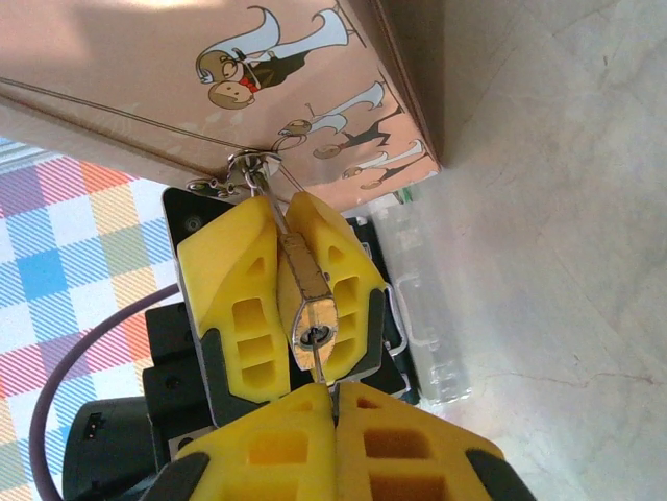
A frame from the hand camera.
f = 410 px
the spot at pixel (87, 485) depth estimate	0.191 meters
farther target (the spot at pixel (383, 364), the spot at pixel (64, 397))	the spot at pixel (64, 397)
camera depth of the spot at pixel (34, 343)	0.802 meters
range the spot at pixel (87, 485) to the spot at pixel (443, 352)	0.288 meters
